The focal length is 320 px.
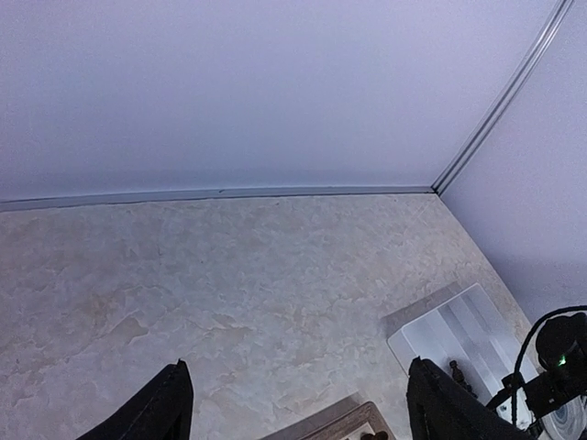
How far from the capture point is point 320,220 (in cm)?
56.2

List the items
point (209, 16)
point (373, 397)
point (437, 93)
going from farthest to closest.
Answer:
point (437, 93), point (373, 397), point (209, 16)

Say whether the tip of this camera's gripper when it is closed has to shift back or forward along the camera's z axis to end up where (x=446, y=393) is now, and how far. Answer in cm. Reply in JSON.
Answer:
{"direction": "back", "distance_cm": 2.5}

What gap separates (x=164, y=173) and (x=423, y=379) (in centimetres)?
47.0

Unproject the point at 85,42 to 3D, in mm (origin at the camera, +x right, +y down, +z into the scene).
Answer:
(-234, -200, 272)

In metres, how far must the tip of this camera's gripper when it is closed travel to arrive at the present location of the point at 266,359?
0.281

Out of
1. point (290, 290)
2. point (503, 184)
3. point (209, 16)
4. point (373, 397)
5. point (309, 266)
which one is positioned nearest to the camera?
point (209, 16)

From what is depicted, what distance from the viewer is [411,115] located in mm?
606

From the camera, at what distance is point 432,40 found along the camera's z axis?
0.475m

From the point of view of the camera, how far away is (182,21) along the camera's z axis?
311 millimetres

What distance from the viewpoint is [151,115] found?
0.388 meters

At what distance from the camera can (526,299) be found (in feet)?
2.231

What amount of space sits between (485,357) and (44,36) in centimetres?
78.6

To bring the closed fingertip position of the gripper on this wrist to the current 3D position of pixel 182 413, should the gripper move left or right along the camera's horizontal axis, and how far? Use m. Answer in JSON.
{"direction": "left", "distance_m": 0.037}

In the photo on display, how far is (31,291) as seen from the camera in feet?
0.921

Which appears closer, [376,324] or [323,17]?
[323,17]

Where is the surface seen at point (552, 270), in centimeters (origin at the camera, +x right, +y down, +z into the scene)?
(64.2, 12.5, 62.1)

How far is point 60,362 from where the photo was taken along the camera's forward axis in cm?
24.9

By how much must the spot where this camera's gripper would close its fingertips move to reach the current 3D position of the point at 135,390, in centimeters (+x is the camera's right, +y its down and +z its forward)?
(-16.1, 11.9, 17.4)

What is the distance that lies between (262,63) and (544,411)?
0.586 meters

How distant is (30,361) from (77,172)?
269 mm

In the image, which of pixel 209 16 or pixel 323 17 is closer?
pixel 209 16

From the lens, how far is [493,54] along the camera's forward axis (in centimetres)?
55.6

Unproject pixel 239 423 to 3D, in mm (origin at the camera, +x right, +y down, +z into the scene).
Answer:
(-56, 209, 286)

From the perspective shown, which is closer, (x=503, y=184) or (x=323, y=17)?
(x=323, y=17)

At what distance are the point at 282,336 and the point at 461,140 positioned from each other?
69.8 cm

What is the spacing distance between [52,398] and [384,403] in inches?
15.06
